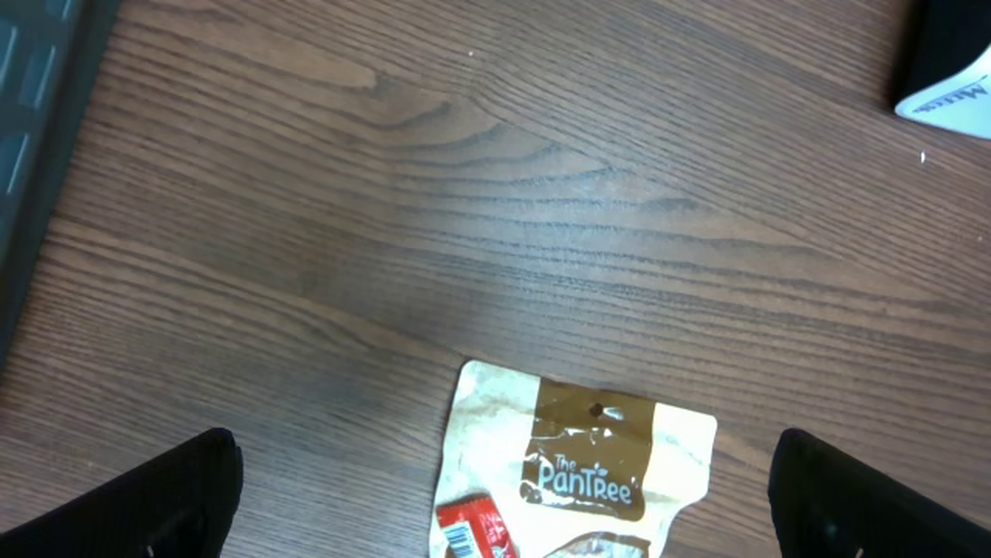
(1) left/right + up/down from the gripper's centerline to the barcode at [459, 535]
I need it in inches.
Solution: left: 0.8 inches, then down: 6.5 inches
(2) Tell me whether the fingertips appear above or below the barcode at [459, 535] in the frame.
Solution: above
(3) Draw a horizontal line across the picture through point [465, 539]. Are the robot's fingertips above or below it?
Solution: above
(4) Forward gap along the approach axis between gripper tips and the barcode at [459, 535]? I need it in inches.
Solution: 4.2 inches
